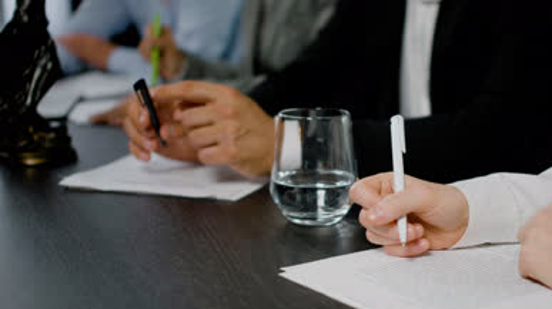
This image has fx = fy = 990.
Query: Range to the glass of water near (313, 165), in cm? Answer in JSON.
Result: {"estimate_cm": 108.8}
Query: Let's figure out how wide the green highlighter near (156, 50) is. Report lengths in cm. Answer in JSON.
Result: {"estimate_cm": 1.5}
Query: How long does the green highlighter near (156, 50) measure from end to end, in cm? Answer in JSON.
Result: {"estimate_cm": 15.3}
